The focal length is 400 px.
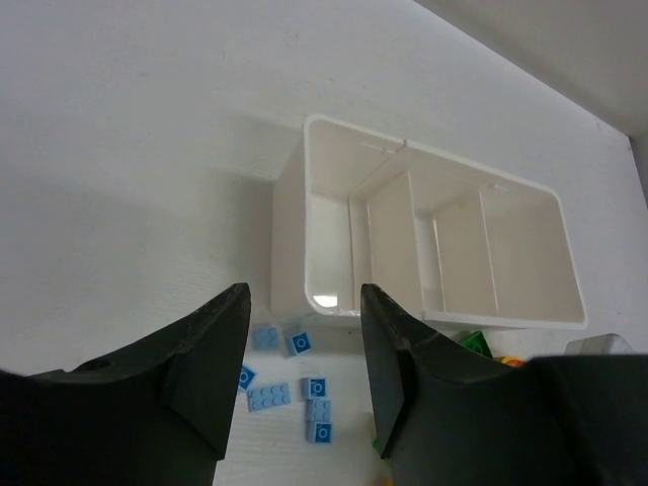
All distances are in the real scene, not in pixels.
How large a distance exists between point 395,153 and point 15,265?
0.276 meters

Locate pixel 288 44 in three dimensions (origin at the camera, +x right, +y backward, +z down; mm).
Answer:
(-40, -410, -214)

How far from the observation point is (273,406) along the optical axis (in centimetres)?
29.5

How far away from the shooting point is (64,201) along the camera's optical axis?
0.884 feet

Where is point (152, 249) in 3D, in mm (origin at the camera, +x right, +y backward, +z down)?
(-127, -287, 1)

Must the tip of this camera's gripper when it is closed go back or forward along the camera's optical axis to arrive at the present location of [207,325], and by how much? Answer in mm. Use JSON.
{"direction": "back", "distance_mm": 50}

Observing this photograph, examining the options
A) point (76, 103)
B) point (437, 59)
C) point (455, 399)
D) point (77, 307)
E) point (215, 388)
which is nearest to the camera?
point (455, 399)

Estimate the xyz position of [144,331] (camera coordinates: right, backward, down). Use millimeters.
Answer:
(-124, -269, 57)

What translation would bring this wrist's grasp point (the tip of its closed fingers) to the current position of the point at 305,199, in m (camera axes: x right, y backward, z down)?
(-0.007, -0.101, -0.047)

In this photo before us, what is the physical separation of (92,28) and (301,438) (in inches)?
14.29

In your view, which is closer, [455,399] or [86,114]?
[455,399]

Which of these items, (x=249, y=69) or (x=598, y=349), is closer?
(x=598, y=349)

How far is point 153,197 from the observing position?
29.9 cm

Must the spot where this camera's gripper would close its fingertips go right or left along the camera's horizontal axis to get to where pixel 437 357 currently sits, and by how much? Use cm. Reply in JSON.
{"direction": "right", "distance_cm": 2.8}

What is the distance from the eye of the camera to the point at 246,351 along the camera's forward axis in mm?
298

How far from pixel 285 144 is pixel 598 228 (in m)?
0.523

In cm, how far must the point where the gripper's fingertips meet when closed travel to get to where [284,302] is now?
13.5

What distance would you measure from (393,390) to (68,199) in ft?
0.901

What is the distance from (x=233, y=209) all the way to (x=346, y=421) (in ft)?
0.645

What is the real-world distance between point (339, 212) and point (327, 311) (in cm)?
15.7

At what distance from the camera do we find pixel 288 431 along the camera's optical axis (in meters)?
0.295

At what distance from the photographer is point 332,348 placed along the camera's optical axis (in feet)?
1.092

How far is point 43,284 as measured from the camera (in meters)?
0.250

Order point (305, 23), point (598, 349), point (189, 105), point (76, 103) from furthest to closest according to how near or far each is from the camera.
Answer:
point (305, 23) → point (189, 105) → point (76, 103) → point (598, 349)

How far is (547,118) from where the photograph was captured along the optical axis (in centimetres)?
63.2

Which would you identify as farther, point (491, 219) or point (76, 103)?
point (491, 219)

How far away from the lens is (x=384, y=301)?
4.74 inches
